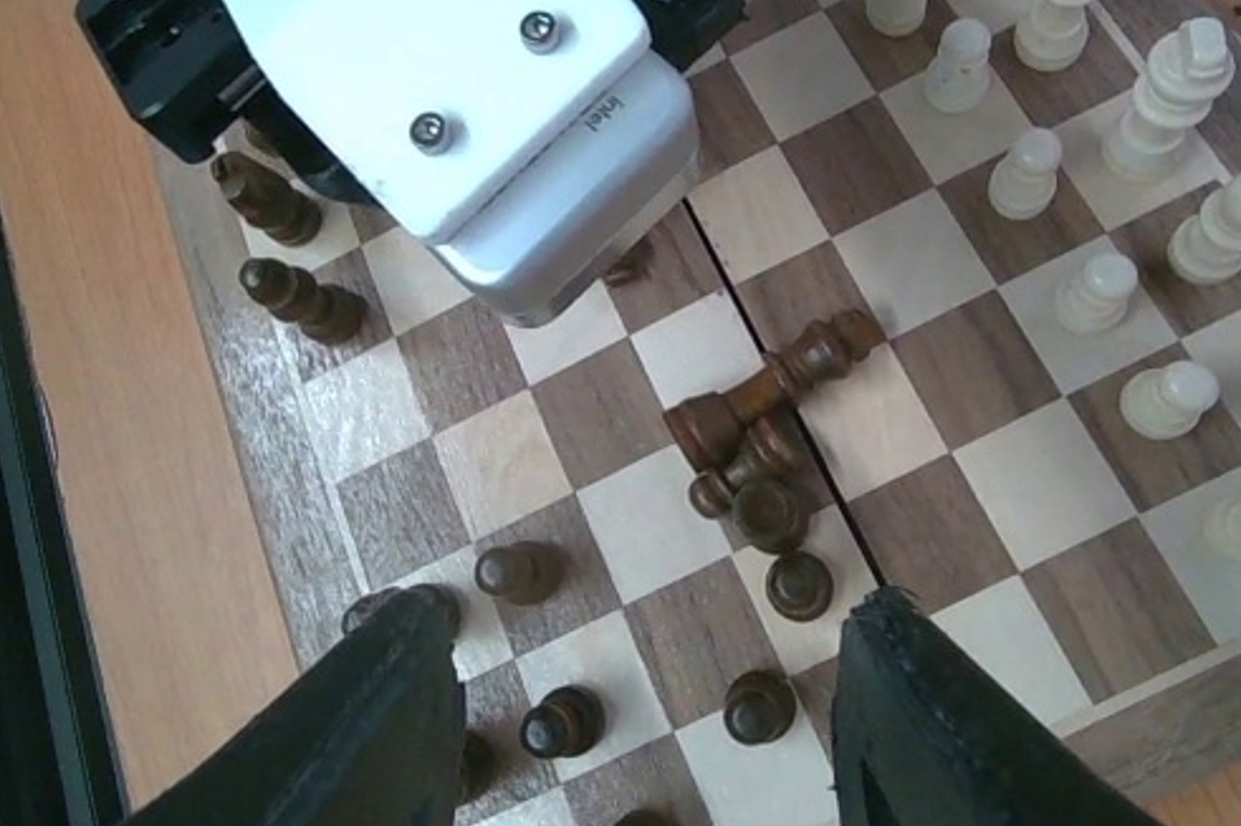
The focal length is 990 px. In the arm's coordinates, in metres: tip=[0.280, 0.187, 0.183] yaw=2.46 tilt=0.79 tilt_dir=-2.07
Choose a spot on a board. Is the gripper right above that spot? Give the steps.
Board: pixel (981, 483)
Going straight down, the gripper lands at: (763, 635)
Offset right in the image ≈ 0.052 m
Offset up in the image ≈ 0.034 m
Image right, in the arm's axes = (cos(yaw), sin(yaw)) = (cos(2.46), sin(2.46)) = (-0.777, 0.630)
Image up, in the arm's axes = (-sin(yaw), cos(yaw)) = (-0.630, -0.777)
Move = offset right · image right + offset up · image up = 0.052 · (-0.777, 0.630) + 0.034 · (-0.630, -0.777) = (-0.062, 0.006) m
Target = tip + move = (0.280, 0.187) + (-0.062, 0.006) = (0.218, 0.193) m
Length of the move = √((-0.062)² + 0.006²) = 0.062 m
Lined up (within 0.02 m)? 0.062 ≥ 0.02, so no
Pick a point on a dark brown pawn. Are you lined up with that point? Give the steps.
Dark brown pawn: pixel (332, 314)
Going straight down, the gripper lands at: (763, 635)
Offset right in the image ≈ -0.113 m
Offset up in the image ≈ 0.082 m
Image right, in the arm's axes = (cos(yaw), sin(yaw)) = (cos(2.46), sin(2.46)) = (-0.777, 0.630)
Image up, in the arm's axes = (-sin(yaw), cos(yaw)) = (-0.630, -0.777)
Move = offset right · image right + offset up · image up = -0.113 · (-0.777, 0.630) + 0.082 · (-0.630, -0.777) = (0.036, -0.135) m
Target = tip + move = (0.280, 0.187) + (0.036, -0.135) = (0.316, 0.052) m
Length of the move = √(0.036² + (-0.135)²) = 0.140 m
Lined up (within 0.02 m)? 0.140 ≥ 0.02, so no
